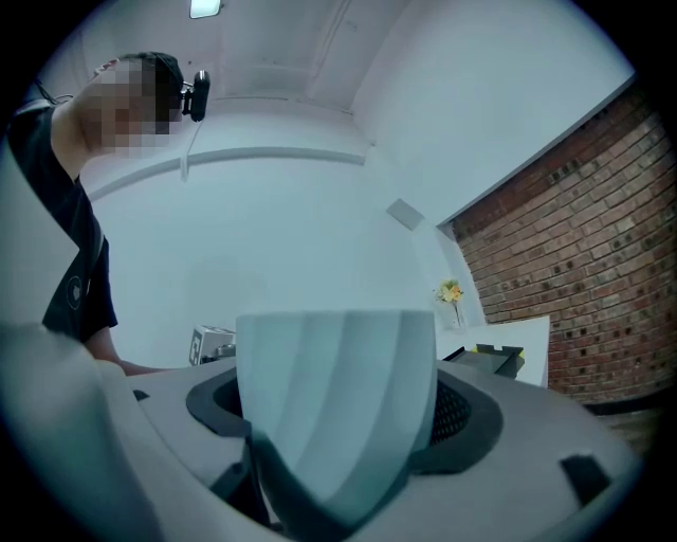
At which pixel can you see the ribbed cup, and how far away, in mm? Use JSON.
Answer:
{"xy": [336, 391], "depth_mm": 57}

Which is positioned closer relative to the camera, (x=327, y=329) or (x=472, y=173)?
(x=327, y=329)

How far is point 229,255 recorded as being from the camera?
1.983 ft

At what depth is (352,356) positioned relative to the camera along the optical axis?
0.060 metres

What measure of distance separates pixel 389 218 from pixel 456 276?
1.775 ft

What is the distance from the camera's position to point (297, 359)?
0.198 feet

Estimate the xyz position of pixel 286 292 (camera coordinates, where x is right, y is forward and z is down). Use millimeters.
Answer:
(-224, 649, 80)

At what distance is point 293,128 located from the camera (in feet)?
3.021

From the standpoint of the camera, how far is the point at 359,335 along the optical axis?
63 millimetres

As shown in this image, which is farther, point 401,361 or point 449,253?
point 449,253

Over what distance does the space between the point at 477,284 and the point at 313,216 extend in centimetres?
105.6

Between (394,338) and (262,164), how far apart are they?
44.64 inches

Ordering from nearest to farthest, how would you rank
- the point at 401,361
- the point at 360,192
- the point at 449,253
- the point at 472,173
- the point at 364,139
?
the point at 401,361, the point at 472,173, the point at 449,253, the point at 360,192, the point at 364,139

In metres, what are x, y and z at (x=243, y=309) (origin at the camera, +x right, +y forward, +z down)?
(-0.378, 0.570, 0.142)

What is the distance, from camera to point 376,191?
1012mm

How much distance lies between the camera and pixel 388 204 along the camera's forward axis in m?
0.938

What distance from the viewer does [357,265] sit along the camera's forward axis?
796 mm

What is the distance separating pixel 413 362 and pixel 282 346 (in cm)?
5.7
